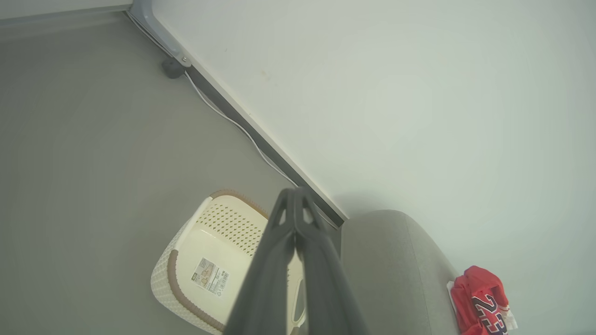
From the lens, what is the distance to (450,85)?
2.098 feet

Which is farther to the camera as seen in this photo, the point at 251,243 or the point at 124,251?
the point at 251,243

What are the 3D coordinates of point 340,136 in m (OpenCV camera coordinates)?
(0.145, -0.148, 0.821)

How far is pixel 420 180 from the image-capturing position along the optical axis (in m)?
0.862

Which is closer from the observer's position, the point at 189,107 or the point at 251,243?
the point at 251,243

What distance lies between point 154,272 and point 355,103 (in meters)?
0.689

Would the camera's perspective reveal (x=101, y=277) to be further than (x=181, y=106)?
No

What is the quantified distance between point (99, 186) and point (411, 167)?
2.979ft

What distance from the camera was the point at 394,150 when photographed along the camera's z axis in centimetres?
80.7

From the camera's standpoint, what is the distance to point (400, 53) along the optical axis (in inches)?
24.40

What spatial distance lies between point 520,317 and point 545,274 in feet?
1.561

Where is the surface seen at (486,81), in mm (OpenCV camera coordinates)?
(516, -267, 612)

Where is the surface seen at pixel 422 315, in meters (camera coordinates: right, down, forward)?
(0.284, 0.319, 0.516)

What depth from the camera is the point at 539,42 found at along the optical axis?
52.9 centimetres

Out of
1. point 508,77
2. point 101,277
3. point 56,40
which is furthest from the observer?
point 508,77

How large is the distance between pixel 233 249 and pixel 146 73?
1.906 ft

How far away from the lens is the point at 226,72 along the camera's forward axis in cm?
76.1

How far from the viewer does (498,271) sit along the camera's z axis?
1080 millimetres

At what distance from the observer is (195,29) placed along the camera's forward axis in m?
0.693

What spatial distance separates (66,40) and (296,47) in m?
0.588

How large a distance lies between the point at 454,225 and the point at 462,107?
1.749 feet

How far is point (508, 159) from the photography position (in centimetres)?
72.6

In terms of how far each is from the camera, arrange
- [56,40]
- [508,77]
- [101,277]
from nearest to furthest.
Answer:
1. [101,277]
2. [56,40]
3. [508,77]
